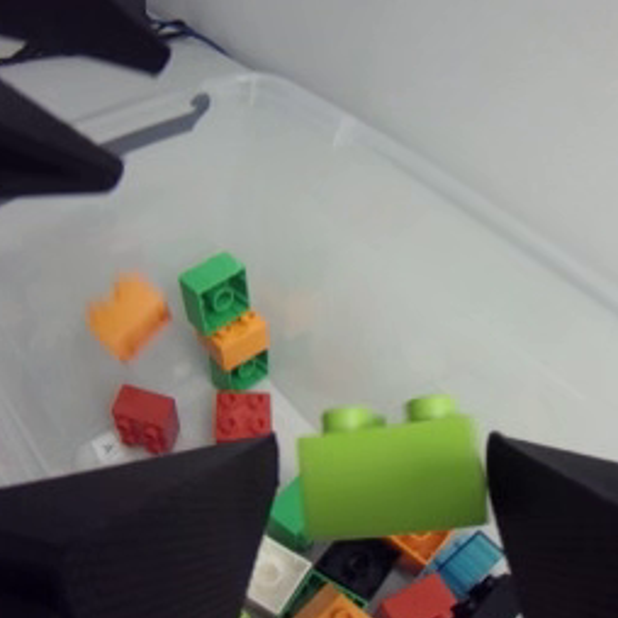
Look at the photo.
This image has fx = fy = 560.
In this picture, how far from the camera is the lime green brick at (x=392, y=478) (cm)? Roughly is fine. 10
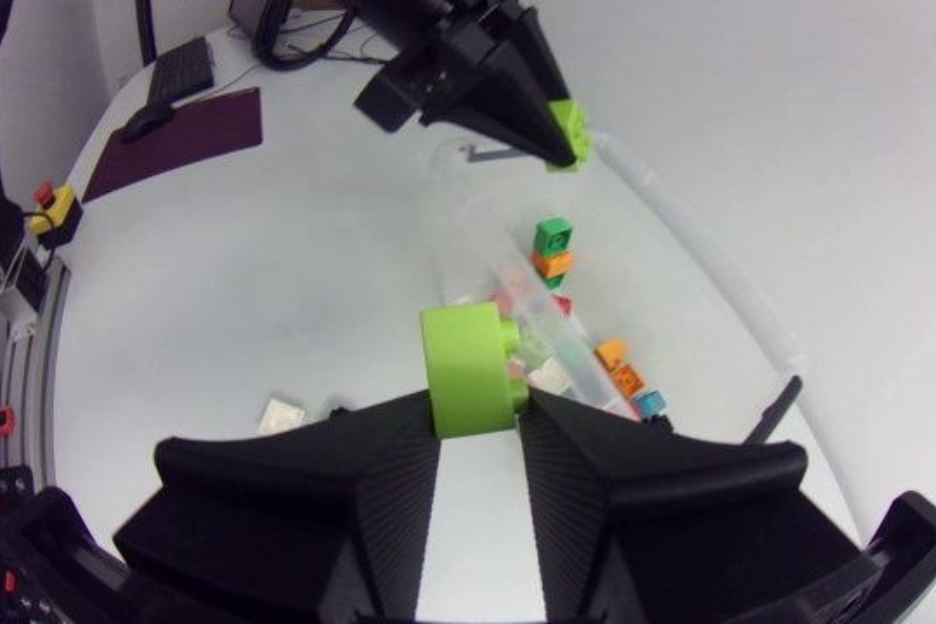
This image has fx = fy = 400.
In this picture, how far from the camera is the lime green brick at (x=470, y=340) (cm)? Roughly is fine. 9
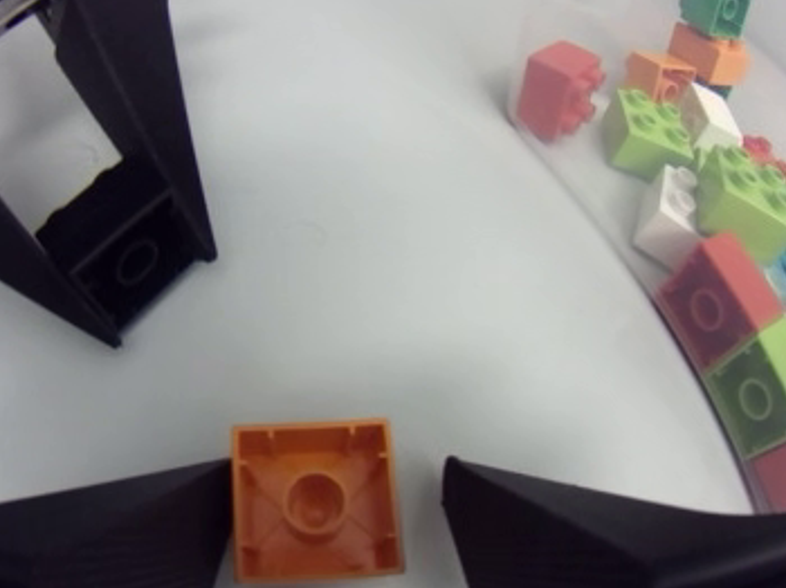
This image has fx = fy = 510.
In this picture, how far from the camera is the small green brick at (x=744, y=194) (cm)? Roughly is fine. 10
